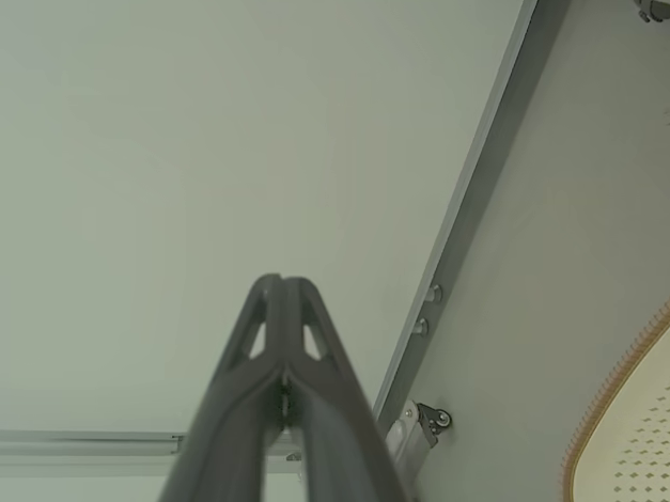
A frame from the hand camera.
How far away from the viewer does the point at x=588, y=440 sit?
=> 0.485 metres
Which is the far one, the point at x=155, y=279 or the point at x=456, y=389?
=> the point at x=456, y=389
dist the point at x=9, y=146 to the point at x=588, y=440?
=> 0.770 metres
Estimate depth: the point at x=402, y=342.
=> 1.046 metres
